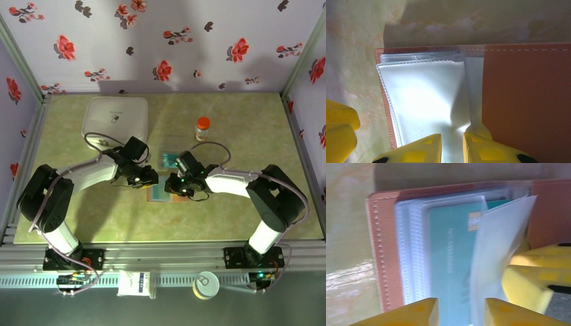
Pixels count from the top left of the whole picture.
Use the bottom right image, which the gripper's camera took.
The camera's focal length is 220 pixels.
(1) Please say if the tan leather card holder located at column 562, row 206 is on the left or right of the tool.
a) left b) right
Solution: b
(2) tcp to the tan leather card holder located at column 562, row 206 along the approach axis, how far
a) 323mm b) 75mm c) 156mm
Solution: b
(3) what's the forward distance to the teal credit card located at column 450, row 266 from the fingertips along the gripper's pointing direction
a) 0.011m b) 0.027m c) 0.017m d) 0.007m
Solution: b
